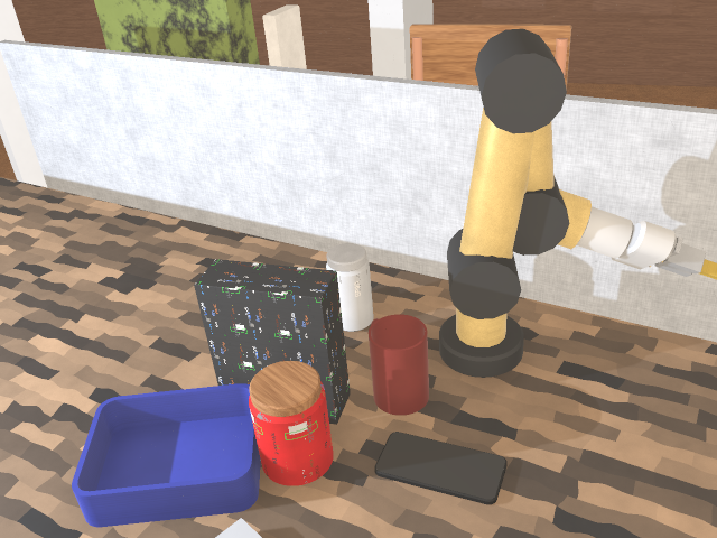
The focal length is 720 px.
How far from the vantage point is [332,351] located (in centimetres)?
86.1

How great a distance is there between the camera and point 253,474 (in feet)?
2.645

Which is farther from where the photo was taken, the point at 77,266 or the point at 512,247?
the point at 77,266

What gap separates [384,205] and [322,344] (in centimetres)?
54.3

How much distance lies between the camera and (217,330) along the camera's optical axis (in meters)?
0.878

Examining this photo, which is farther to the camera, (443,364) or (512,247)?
(443,364)

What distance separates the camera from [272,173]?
1432 mm

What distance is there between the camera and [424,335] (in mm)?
901

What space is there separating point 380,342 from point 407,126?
0.452 m

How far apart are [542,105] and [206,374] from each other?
57.8 centimetres

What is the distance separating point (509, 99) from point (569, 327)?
1.347ft

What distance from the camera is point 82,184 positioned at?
1.766 metres

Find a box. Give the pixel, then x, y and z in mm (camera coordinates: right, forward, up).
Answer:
(275, 323), at (-98, 844, -64)

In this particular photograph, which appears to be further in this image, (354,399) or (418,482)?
(354,399)

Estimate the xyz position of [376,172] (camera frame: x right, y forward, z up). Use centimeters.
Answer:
(3.4, 130.4, 17.6)

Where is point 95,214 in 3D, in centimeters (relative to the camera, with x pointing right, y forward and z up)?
(-53.6, 146.2, 11.1)

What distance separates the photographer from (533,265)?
1.241 metres

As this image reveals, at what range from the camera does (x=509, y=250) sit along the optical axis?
88.8 cm

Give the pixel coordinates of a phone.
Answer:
[441,467]

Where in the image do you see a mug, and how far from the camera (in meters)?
(401, 367), 0.872 meters

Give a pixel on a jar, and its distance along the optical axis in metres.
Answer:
(352, 285), 1.017 metres
